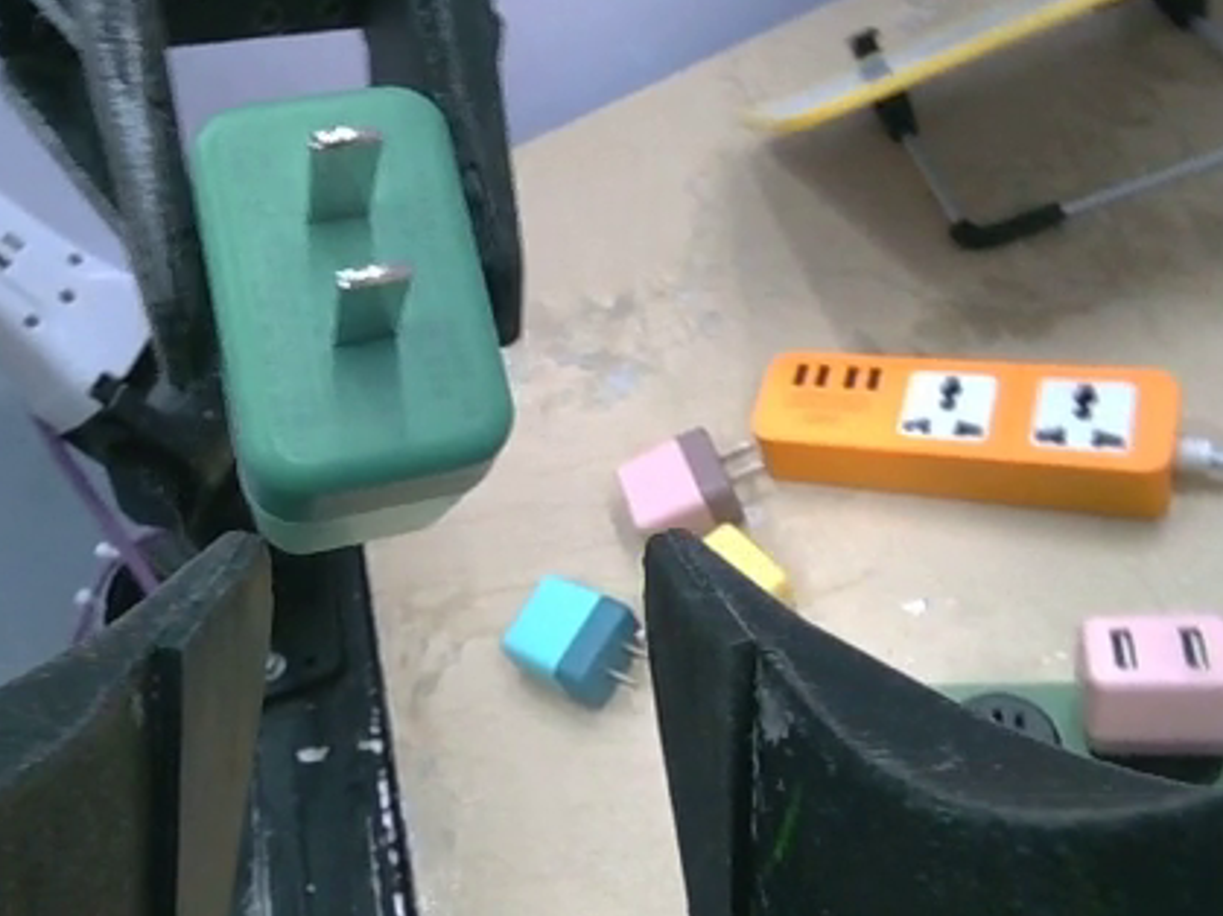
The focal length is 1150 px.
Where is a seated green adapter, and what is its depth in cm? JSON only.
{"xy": [351, 307], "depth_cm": 10.4}
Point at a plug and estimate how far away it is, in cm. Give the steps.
Position in the image: (573, 637)
Edge pixels: (524, 610), (629, 669)
Apparent size = √((629 - 524)² + (669 - 610)²) = 120 px
Actual size ≈ 5.0 cm
Depth = focal length × actual size / apparent size = 1150 × 5.0 / 120 = 47.9 cm
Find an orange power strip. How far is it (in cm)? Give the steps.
Position in the image: (993, 433)
Edge pixels: (751, 422), (1177, 445)
Apparent size = √((1177 - 751)² + (445 - 422)²) = 427 px
Actual size ≈ 15.9 cm
Depth = focal length × actual size / apparent size = 1150 × 15.9 / 427 = 42.8 cm
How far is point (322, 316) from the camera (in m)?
0.110
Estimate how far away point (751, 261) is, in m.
0.603
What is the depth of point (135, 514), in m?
0.534
